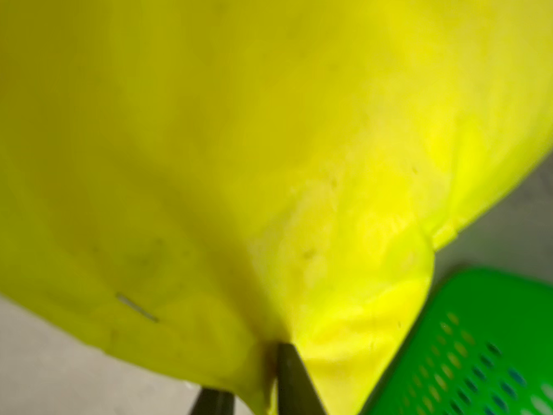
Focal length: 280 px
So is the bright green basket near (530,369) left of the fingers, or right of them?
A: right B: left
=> A: right
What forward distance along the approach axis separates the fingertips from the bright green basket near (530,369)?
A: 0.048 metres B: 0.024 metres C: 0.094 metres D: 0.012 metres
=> B: 0.024 metres
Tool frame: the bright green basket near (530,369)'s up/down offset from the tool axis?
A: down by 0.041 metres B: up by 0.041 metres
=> A: down by 0.041 metres
